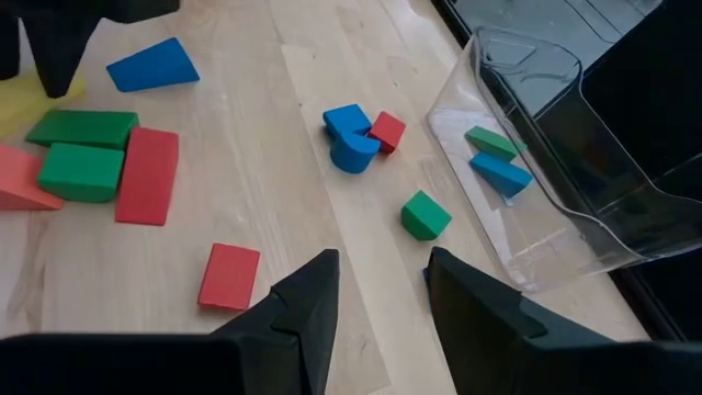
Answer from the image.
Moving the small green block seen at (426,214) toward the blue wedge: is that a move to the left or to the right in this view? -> Left
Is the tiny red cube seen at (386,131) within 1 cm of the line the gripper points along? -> No
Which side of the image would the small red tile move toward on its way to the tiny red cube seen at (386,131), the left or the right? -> Right
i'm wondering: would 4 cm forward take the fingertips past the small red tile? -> No
